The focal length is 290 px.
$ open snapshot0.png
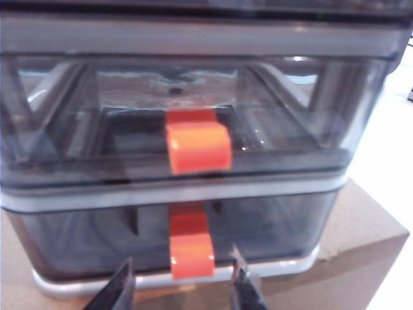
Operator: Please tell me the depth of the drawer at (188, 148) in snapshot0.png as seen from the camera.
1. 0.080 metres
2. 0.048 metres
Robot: 1.
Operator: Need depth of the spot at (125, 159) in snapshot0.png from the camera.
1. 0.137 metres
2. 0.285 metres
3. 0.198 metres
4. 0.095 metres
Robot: 4.
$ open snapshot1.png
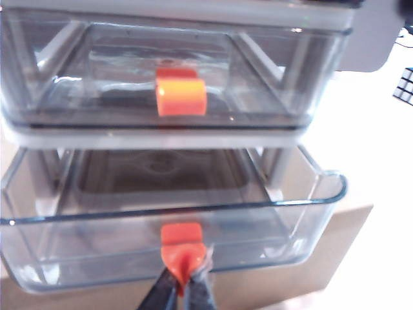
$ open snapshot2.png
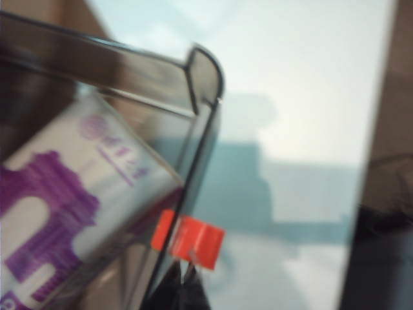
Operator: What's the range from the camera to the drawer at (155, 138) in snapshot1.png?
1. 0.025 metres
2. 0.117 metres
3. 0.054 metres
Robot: 2.
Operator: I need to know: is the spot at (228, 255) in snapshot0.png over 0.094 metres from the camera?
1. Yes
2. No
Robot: 1.
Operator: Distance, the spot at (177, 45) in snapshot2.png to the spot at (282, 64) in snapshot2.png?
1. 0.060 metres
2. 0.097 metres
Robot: 2.
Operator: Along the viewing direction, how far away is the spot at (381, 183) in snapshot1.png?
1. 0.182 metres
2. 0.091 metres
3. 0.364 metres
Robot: 3.
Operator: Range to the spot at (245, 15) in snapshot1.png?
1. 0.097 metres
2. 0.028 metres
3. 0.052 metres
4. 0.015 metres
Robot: 1.
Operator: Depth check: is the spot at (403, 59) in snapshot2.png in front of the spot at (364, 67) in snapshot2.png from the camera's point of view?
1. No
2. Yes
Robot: 1.
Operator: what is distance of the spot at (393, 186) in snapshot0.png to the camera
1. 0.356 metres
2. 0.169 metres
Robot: 1.
